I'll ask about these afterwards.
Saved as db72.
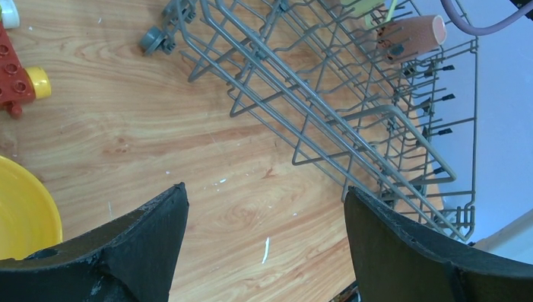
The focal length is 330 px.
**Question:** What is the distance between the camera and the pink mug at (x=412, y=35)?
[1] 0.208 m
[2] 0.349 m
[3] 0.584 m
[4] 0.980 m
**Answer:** 3

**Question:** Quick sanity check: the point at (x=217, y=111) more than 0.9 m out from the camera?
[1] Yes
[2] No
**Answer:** 2

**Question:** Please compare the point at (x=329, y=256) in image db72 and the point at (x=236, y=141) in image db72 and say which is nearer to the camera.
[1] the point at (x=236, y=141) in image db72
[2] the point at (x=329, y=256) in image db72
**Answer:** 1

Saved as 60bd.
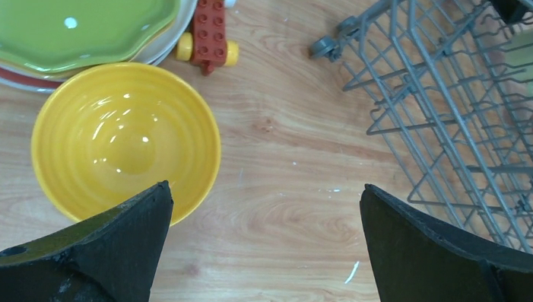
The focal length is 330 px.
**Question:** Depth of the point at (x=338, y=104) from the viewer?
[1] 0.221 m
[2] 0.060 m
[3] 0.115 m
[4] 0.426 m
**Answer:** 4

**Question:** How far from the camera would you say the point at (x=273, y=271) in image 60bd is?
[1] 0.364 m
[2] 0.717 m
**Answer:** 1

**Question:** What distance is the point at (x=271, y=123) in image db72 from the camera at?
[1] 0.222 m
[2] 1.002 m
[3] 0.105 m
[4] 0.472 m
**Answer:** 4

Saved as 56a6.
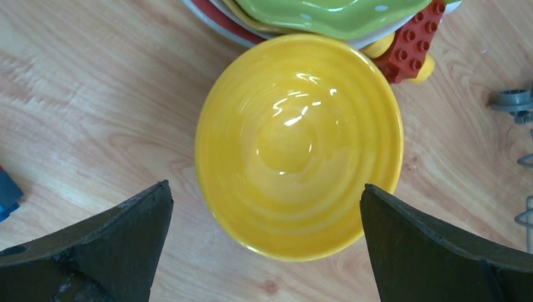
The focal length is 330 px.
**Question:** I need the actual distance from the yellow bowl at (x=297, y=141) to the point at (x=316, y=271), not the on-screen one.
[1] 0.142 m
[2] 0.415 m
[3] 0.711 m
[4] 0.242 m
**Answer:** 1

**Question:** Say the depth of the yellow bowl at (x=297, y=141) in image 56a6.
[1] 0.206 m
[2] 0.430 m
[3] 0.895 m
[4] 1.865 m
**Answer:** 1

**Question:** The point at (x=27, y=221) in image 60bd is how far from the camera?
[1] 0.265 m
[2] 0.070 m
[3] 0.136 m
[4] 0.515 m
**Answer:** 1

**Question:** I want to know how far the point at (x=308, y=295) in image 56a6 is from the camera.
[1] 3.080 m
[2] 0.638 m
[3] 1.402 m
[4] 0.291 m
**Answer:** 4

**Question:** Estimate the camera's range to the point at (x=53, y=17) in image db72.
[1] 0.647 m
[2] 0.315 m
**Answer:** 2

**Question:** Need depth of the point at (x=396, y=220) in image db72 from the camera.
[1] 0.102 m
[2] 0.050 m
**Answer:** 1

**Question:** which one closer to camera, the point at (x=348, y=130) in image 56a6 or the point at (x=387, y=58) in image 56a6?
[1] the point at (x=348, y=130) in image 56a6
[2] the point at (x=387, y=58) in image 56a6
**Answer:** 1

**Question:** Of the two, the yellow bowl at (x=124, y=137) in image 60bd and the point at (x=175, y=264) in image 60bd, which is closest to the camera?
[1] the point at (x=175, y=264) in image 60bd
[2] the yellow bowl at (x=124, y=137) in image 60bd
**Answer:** 2

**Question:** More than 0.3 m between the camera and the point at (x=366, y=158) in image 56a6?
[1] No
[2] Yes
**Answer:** 1

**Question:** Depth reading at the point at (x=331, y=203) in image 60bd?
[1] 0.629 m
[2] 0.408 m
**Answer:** 2

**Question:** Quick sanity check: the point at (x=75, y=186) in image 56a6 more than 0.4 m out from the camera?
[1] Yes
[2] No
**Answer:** 2

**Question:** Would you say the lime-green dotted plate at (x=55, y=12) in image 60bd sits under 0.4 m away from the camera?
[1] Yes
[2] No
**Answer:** 1

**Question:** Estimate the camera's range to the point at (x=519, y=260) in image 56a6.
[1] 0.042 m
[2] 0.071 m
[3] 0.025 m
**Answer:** 2

